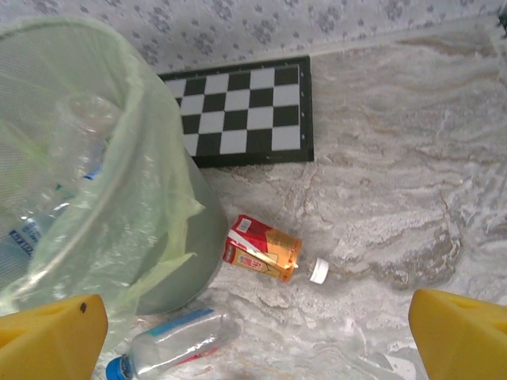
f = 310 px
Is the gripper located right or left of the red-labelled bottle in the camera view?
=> Left
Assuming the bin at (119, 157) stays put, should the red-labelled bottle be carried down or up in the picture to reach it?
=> Up
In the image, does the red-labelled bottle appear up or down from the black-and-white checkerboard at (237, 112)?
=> Down
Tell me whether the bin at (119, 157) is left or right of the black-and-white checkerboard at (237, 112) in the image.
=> Left
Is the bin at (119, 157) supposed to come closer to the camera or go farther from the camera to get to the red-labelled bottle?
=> Farther
